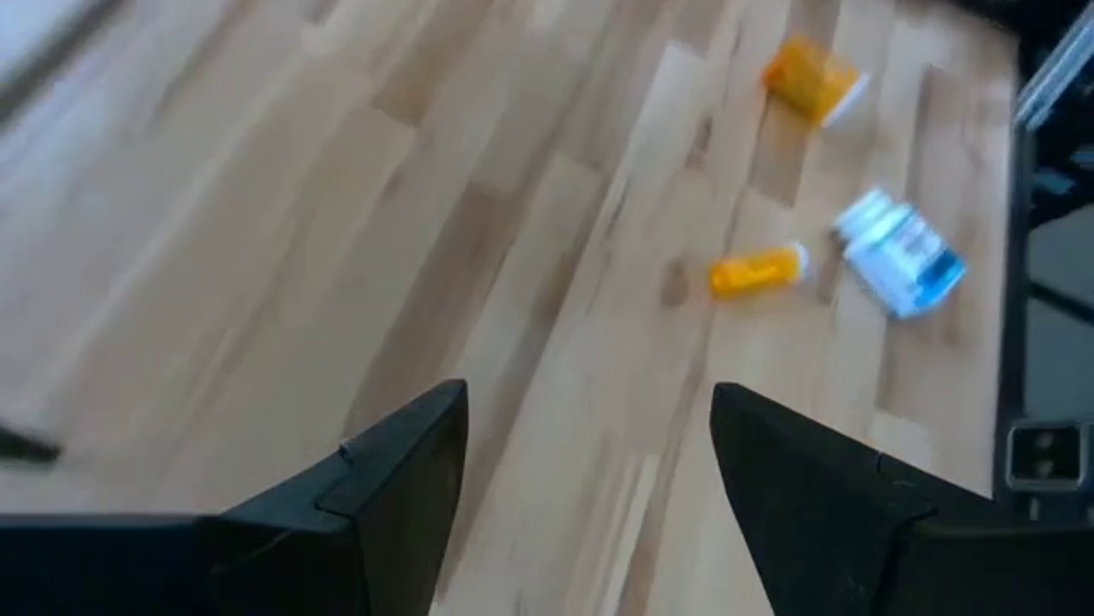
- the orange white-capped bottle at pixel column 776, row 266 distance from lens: 36.7 centimeters
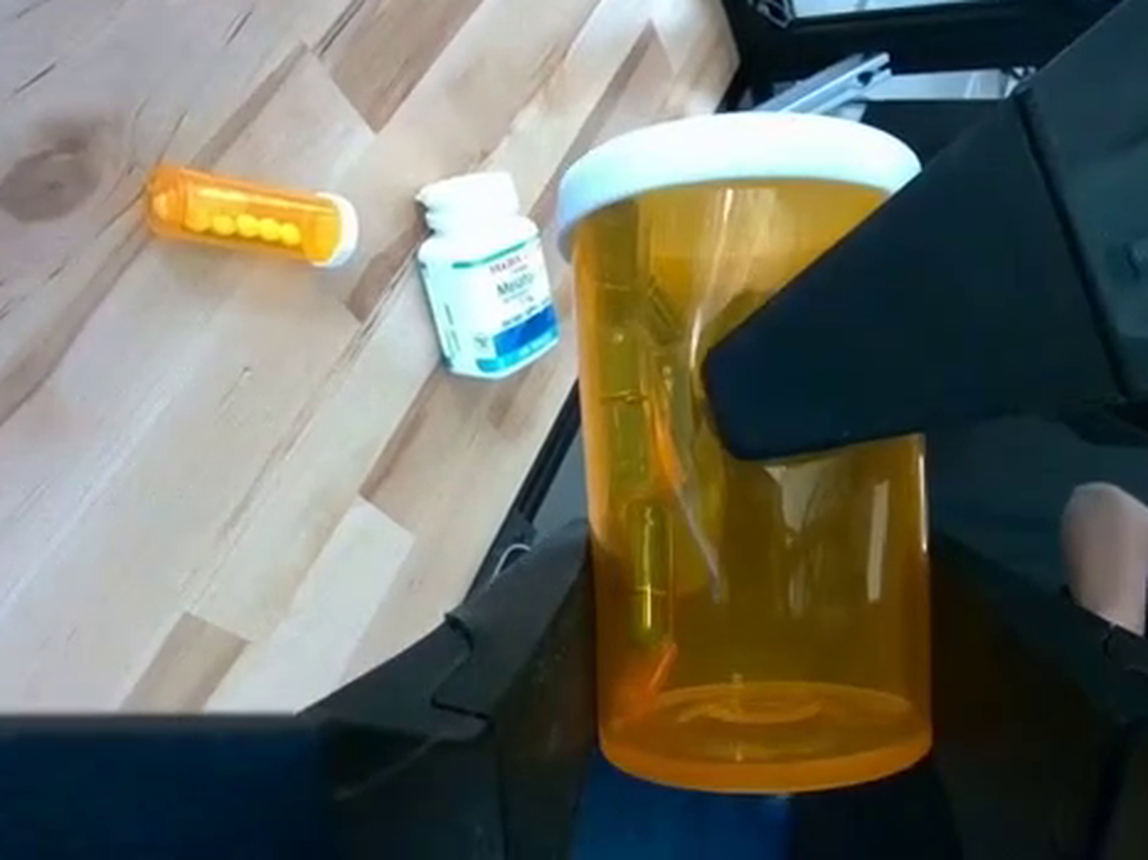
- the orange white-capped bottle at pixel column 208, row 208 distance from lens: 25.8 centimeters
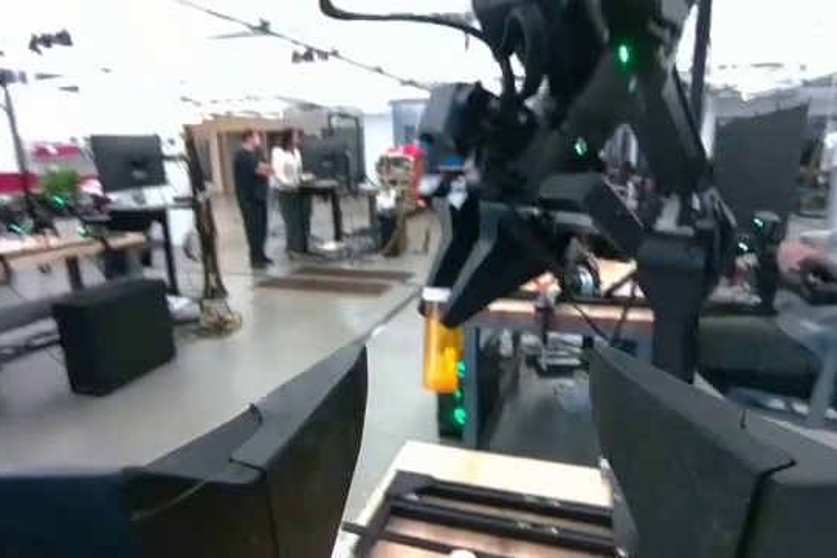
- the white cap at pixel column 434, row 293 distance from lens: 30.0 centimeters
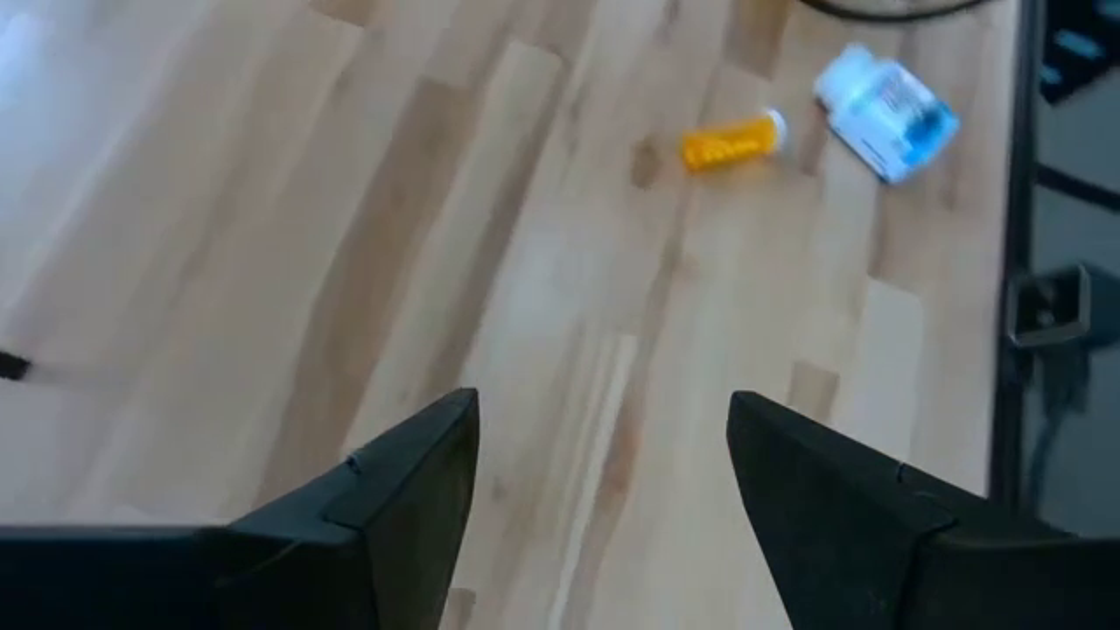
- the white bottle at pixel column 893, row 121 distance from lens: 35.0 centimeters
